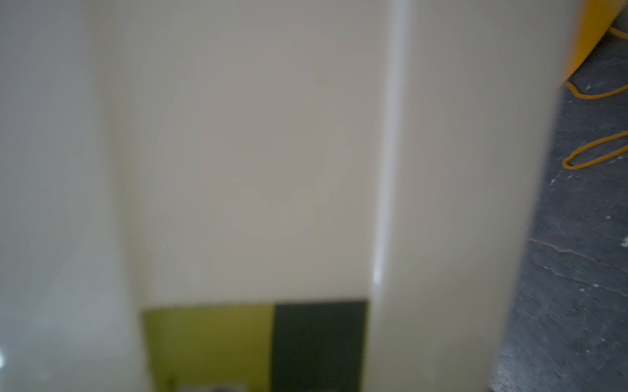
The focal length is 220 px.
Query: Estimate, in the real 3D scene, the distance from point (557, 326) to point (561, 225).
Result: Approximately 3.7 in.
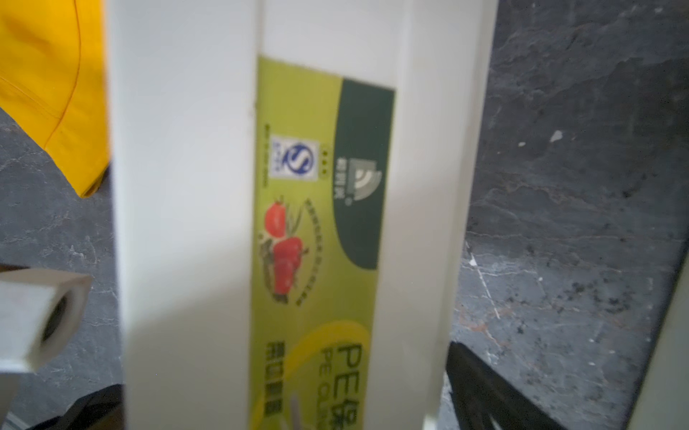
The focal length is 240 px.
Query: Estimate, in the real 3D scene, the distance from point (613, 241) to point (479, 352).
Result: Approximately 3.7 in.
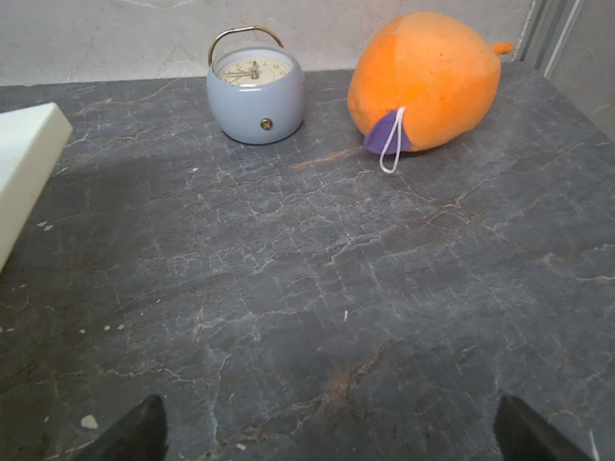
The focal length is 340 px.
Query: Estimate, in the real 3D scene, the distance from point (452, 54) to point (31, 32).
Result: Approximately 17.5 in.
